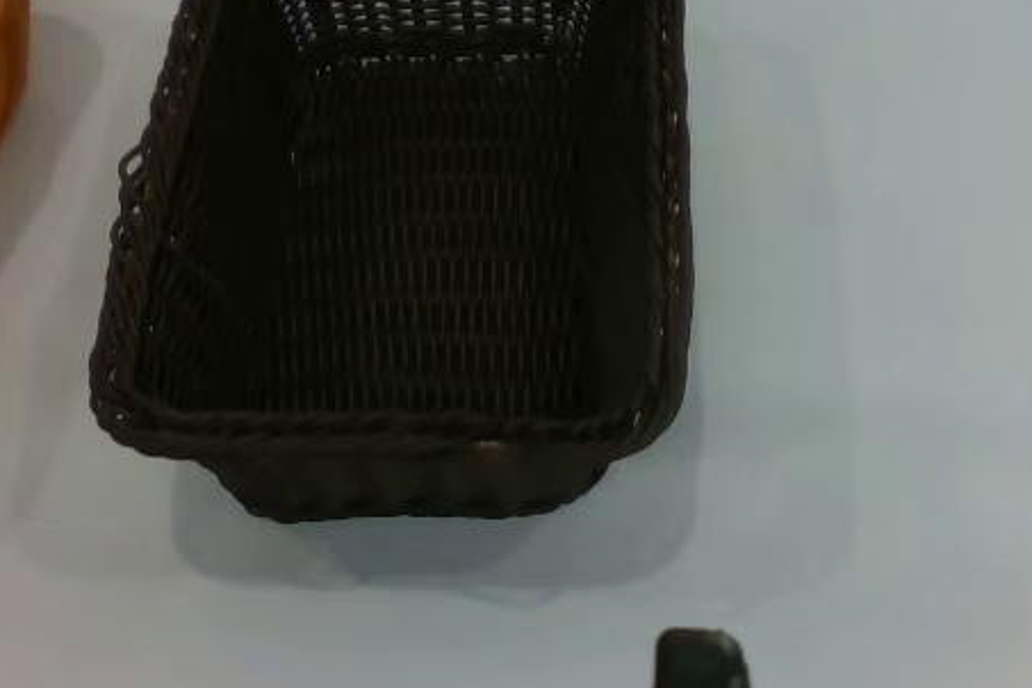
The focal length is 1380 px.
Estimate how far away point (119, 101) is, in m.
0.645
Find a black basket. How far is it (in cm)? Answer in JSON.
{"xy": [413, 201], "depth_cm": 59.9}
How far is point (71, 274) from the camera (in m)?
0.590
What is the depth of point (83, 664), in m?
0.496
